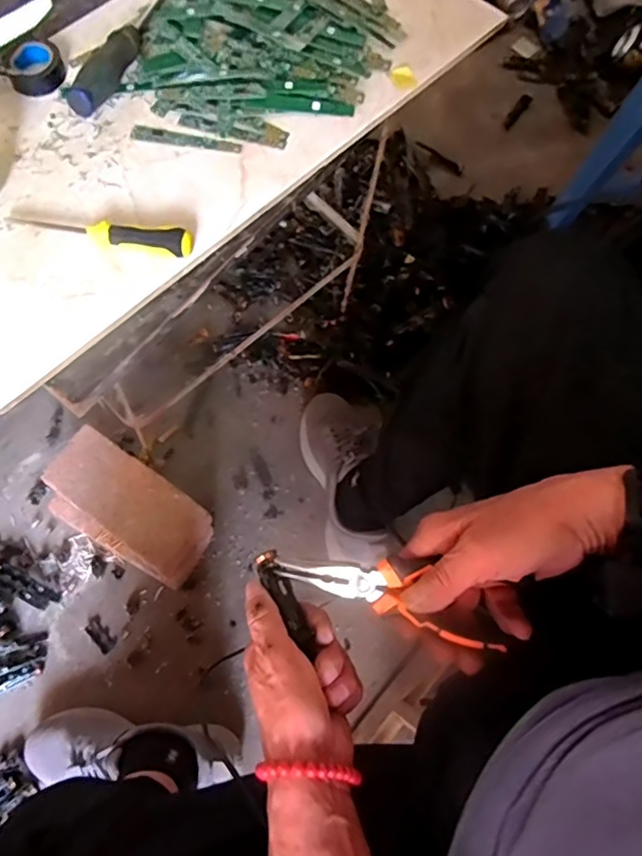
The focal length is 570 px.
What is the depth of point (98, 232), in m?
0.448
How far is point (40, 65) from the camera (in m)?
0.518
